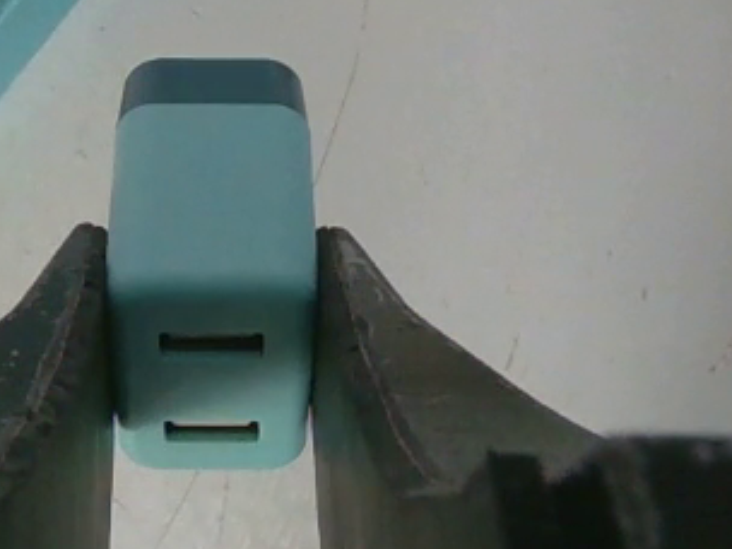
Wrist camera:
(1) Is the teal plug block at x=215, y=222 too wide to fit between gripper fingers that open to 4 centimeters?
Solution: no
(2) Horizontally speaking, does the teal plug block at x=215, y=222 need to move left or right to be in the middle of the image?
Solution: right
